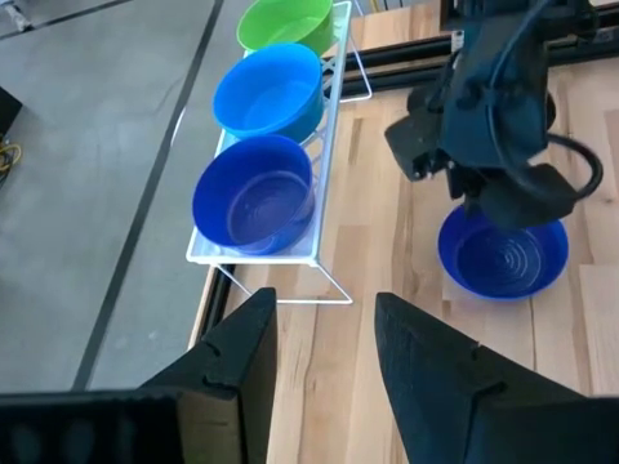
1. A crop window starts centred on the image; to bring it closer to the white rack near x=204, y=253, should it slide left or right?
Left.
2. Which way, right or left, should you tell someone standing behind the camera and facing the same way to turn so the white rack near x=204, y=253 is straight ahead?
Left.
